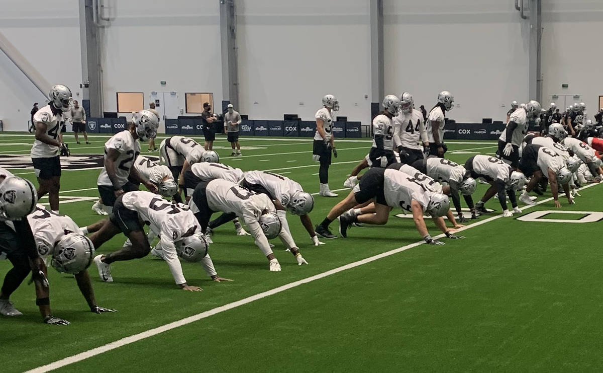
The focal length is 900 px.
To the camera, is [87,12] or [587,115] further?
[87,12]

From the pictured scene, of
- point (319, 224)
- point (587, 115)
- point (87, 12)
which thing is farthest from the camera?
point (87, 12)

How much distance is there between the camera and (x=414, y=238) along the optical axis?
12.8 metres

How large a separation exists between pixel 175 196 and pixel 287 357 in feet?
25.0

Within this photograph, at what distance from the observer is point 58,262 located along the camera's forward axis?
7703mm

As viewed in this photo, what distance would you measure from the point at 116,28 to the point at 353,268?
41.8m

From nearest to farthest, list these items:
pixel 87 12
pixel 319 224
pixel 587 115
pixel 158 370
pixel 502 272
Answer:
pixel 158 370 → pixel 502 272 → pixel 319 224 → pixel 587 115 → pixel 87 12

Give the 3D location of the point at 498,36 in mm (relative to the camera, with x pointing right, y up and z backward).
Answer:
(9219, 6994, -42156)

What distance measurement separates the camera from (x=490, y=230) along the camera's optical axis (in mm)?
13391

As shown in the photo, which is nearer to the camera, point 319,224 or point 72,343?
point 72,343

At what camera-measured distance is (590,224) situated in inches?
551

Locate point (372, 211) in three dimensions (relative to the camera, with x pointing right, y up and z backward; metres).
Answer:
(1.08, -0.38, -13.82)

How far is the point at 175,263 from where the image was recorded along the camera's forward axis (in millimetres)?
9203

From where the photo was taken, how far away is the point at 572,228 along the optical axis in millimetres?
13617

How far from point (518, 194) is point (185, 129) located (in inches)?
1252

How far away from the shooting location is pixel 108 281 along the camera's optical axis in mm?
9945

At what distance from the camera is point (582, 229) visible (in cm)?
1343

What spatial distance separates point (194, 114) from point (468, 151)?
2064 centimetres

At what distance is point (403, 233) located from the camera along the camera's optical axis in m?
13.4

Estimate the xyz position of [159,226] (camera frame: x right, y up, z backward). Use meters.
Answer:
(-1.47, -0.41, -9.28)

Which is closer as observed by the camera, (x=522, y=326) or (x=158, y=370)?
(x=158, y=370)

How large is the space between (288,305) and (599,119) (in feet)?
86.5

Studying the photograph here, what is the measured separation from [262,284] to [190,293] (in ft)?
2.79
